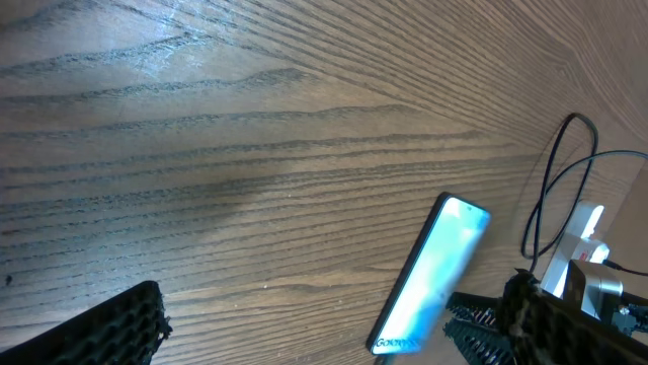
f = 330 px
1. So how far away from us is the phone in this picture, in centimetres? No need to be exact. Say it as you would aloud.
twenty-nine centimetres
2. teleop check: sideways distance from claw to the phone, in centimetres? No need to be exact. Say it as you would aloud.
right: twelve centimetres
